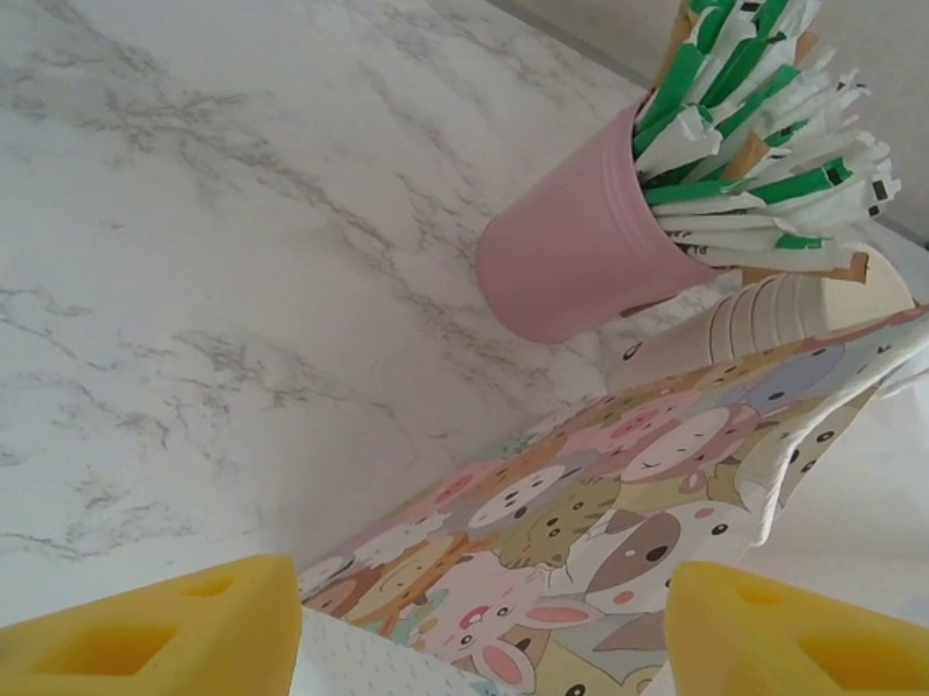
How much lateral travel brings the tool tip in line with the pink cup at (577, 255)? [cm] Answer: right by 5
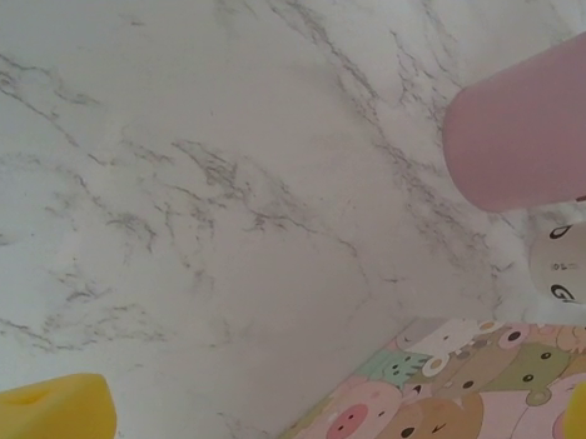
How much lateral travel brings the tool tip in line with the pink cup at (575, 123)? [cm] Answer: right by 14
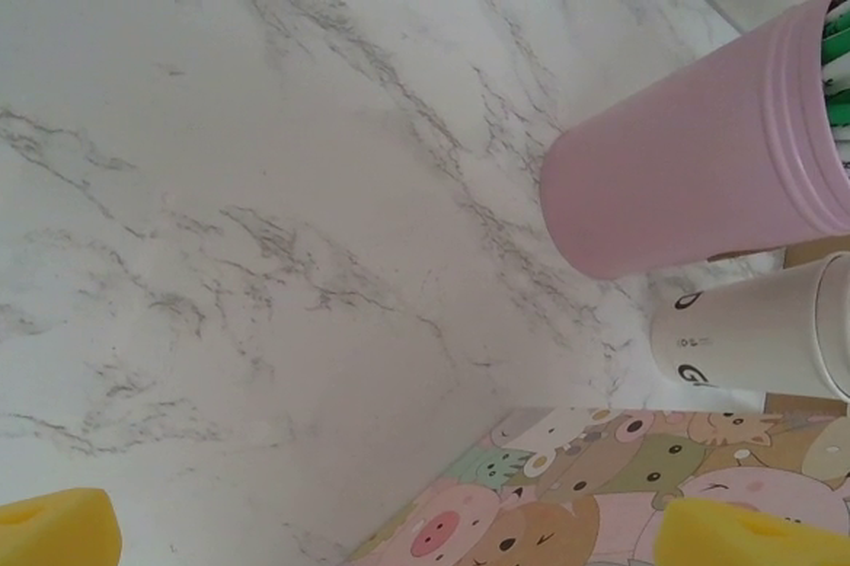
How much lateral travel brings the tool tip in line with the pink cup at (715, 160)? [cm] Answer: right by 15
